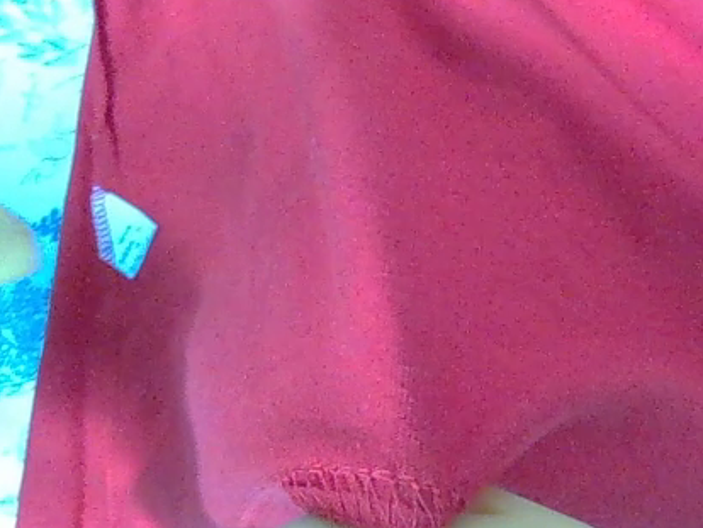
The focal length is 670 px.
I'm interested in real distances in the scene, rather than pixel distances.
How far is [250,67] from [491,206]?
4.72 inches

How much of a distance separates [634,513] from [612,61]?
164 mm

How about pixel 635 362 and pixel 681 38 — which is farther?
pixel 681 38

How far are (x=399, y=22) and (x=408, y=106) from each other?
0.04 meters

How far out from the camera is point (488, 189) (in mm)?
226

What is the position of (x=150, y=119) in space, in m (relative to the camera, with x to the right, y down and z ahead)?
(-0.088, -0.063, 0.299)

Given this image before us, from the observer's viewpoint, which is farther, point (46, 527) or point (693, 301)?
point (46, 527)

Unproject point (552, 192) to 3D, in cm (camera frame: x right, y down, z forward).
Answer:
(7.2, -2.5, 23.0)

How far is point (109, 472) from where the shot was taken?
0.869ft

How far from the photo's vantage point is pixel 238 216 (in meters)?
0.26

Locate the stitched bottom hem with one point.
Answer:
[360,494]

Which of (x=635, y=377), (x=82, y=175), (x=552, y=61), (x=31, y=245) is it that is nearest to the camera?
(x=31, y=245)

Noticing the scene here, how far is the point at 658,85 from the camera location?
24.1 cm

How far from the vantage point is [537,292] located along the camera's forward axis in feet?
0.69

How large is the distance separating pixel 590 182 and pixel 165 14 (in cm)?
20.7

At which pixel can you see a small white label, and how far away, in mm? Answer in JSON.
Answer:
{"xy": [123, 231], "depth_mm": 290}

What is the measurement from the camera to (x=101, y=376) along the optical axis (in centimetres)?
27.8

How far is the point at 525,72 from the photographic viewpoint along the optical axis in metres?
0.25

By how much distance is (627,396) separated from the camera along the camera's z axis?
0.20m
